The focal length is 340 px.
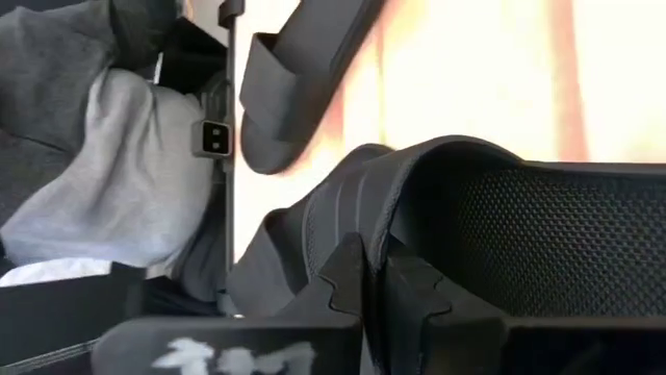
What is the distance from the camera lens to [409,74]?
0.311m

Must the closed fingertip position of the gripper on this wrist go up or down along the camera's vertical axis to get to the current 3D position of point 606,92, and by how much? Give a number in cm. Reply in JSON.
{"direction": "up", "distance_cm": 8.3}

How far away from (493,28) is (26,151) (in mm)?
794

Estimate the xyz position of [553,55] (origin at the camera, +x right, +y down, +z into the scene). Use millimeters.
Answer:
(161, -97, 245)

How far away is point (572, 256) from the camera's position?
129mm

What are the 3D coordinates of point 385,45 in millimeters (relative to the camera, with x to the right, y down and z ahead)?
(50, -138, 326)

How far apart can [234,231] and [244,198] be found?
0.160ft

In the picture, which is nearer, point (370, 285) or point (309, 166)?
point (370, 285)

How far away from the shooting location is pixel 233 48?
468mm

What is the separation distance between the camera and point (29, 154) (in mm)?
629

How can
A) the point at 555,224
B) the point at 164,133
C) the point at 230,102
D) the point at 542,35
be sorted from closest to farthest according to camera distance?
1. the point at 555,224
2. the point at 542,35
3. the point at 230,102
4. the point at 164,133

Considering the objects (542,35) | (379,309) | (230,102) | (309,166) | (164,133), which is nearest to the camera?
(379,309)

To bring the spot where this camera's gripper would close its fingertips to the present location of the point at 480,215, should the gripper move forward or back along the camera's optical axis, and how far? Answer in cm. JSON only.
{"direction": "forward", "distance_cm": 3.1}

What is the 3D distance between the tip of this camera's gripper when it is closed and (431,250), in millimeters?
51

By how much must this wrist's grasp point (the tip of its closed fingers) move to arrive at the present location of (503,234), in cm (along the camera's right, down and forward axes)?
(5.9, 0.1, 2.8)

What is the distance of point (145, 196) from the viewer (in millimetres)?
729

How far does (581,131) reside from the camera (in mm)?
234

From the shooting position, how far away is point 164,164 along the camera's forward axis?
0.755 meters

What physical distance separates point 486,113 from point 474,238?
0.166 metres

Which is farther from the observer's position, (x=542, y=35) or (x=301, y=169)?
(x=301, y=169)

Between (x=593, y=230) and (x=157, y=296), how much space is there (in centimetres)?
94.7

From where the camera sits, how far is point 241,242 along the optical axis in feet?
1.459

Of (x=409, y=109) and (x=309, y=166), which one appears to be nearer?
(x=409, y=109)

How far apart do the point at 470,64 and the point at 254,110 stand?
0.211 metres

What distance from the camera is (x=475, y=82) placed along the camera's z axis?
0.277 meters

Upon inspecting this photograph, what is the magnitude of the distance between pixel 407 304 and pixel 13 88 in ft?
2.820

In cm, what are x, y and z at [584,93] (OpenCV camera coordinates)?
(17.5, -6.6, 23.4)
